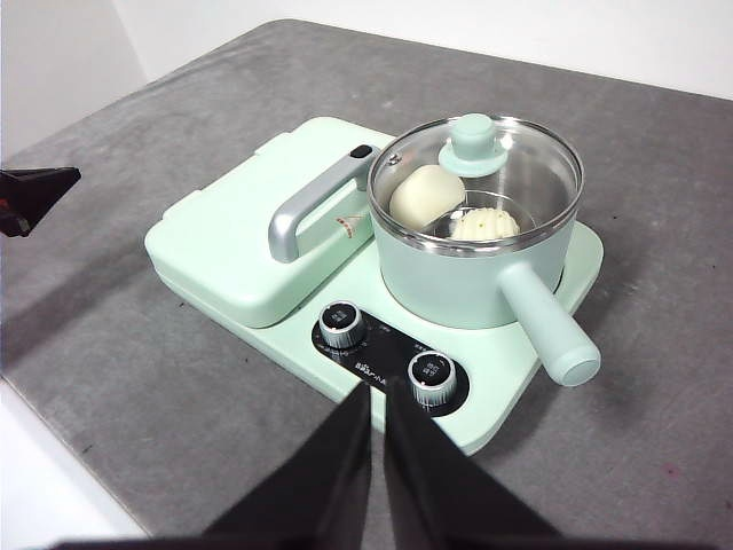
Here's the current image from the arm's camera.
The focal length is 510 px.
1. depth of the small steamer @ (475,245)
About 13.3 in
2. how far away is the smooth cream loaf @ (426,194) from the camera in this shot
About 16.3 in
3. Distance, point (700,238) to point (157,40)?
About 55.0 in
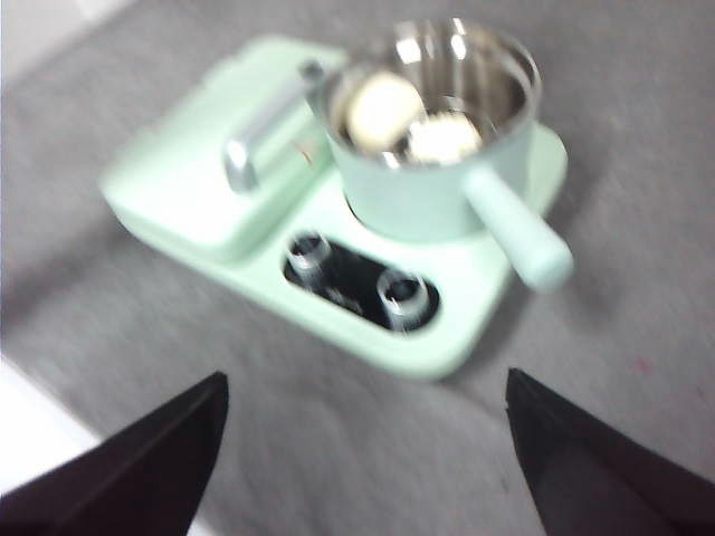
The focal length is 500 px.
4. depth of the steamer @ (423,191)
About 13.5 in
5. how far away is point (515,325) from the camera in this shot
About 15.7 in
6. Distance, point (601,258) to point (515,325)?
About 3.8 in
